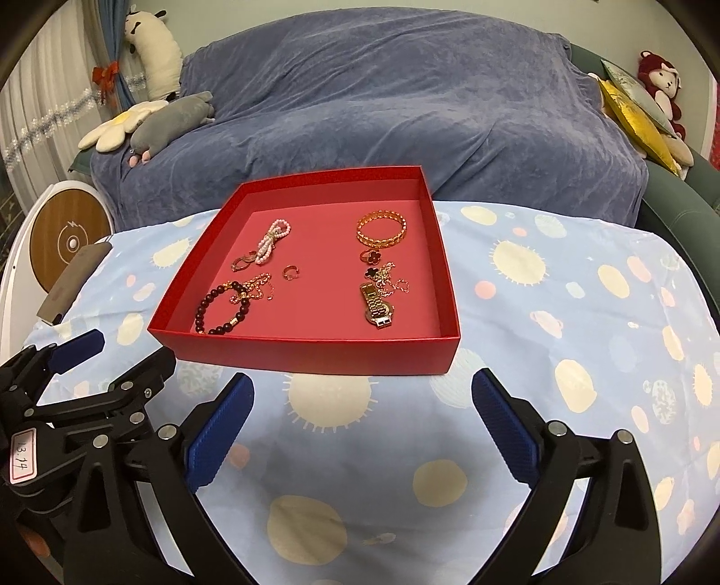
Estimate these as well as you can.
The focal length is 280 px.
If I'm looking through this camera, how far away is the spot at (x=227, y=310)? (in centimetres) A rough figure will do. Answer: Depth: 25cm.
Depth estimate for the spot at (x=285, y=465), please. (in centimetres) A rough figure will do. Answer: The camera is 15cm from the spot at (x=285, y=465).
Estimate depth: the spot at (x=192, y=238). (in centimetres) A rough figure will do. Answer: Roughly 34cm from the viewpoint.
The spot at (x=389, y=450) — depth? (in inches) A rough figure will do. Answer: I'd say 6in.
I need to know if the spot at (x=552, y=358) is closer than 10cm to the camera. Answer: no
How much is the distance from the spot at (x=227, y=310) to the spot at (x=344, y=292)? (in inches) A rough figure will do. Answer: About 5in.
